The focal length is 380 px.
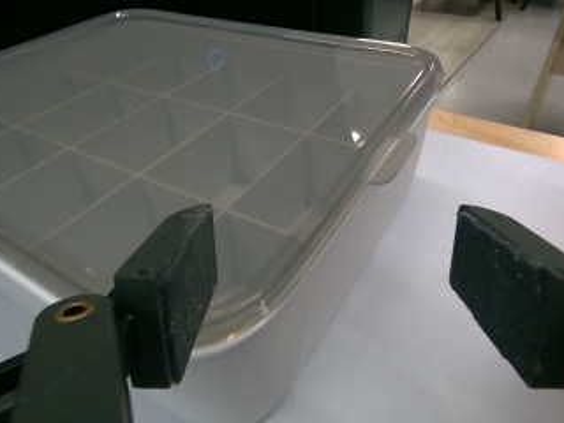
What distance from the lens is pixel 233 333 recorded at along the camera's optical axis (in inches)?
3.89

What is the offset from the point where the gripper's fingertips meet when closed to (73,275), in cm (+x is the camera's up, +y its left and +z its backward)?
(-1.5, 8.4, -1.9)

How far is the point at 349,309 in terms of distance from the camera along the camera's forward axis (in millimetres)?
205

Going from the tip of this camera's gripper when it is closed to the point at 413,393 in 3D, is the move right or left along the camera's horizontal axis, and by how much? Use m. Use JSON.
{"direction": "right", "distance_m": 0.044}

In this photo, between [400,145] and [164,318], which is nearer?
[164,318]

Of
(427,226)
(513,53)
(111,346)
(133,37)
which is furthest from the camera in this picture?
(513,53)

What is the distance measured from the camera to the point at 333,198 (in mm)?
149

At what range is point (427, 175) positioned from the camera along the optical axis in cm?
28.7

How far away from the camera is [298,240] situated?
13.3cm

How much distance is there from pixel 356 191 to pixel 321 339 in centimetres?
8.3

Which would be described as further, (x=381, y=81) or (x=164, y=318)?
(x=381, y=81)

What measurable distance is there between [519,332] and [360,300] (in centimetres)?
13.8

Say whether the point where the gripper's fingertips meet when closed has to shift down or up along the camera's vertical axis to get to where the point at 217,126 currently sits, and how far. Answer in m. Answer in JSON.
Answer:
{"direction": "up", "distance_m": 0.064}

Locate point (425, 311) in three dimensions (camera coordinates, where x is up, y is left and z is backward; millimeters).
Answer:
(-53, -77, -200)

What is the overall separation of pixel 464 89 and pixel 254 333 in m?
2.01

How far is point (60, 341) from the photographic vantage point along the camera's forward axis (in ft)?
0.19

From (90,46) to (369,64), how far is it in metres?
0.25

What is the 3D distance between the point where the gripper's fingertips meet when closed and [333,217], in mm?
33

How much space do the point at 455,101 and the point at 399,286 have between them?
69.49 inches

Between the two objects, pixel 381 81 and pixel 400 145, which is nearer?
pixel 400 145

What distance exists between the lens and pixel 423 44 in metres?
2.30

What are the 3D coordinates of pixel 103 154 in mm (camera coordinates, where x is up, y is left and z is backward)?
(37, 116, -257)

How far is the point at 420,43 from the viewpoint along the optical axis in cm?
231.9

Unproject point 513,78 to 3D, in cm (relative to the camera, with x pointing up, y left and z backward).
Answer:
(66.5, -115.9, -183.6)

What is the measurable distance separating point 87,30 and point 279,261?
346 millimetres

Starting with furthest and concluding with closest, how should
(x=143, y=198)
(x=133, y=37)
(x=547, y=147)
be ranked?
(x=133, y=37) → (x=547, y=147) → (x=143, y=198)

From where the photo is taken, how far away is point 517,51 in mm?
2090
